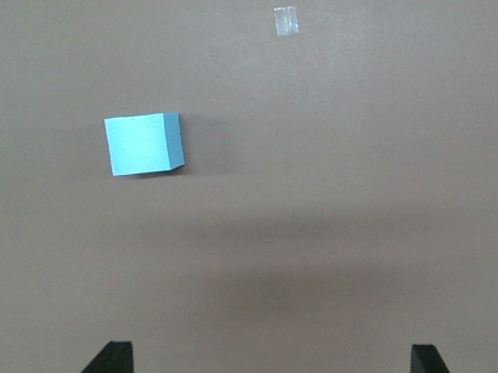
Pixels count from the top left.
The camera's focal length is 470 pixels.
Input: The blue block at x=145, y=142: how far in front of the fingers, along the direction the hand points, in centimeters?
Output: 32.4
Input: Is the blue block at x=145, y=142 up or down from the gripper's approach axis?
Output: up
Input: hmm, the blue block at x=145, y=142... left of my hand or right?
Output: left
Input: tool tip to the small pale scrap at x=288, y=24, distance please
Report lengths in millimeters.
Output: 422
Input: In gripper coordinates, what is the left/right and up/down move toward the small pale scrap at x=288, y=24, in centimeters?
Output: left: 0.7, up: 19.6
